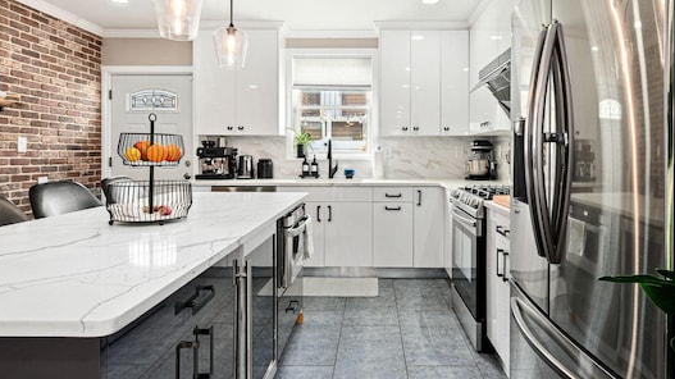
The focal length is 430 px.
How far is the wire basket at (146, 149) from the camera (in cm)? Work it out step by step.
Endpoints: (116, 149), (184, 151)
Physical size ≈ 24.1 cm
Apparent size = √((184 − 116)² + (151 − 149)²) = 68 px
Depth = focal length × physical size ÷ apparent size = 430 × 24.1 ÷ 68 = 152.4 cm
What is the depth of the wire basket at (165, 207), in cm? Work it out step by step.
Endpoints: (105, 201), (192, 198)
Physical size ≈ 33.9 cm
Apparent size = √((192 − 105)² + (201 − 198)²) = 87 px
Depth = focal length × physical size ÷ apparent size = 430 × 33.9 ÷ 87 = 167.6 cm
